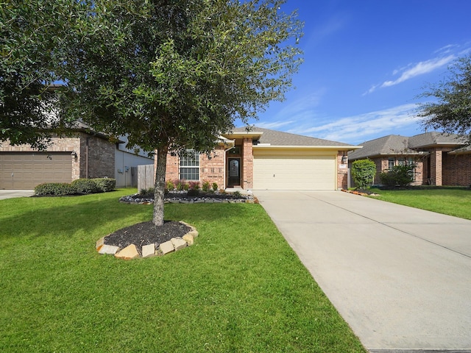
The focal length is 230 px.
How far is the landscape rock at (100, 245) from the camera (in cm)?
419.9
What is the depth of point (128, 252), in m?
3.791
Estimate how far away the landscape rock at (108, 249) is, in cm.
393.9
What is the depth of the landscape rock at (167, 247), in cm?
394.7
